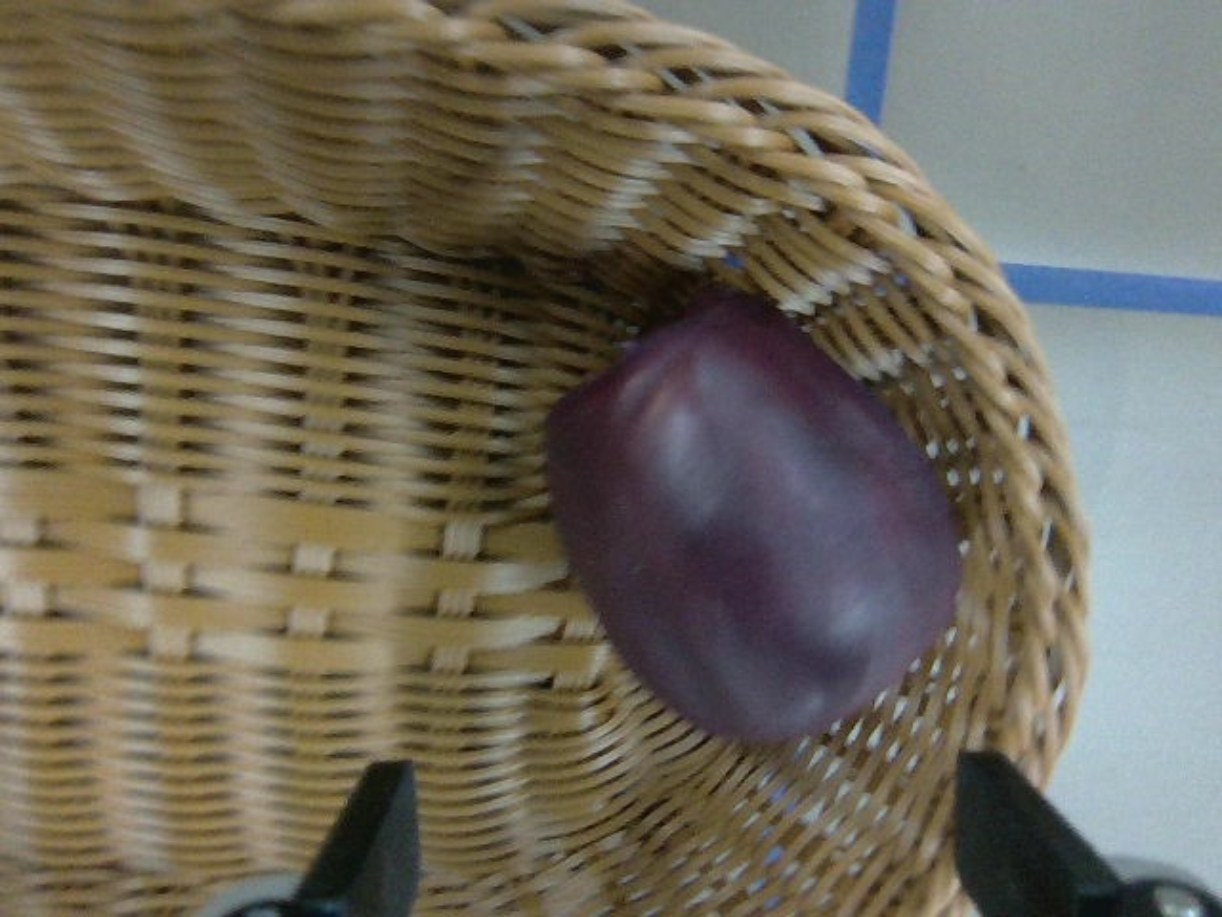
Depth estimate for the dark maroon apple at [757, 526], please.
approximately 159 millimetres
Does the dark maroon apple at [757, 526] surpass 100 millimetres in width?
no
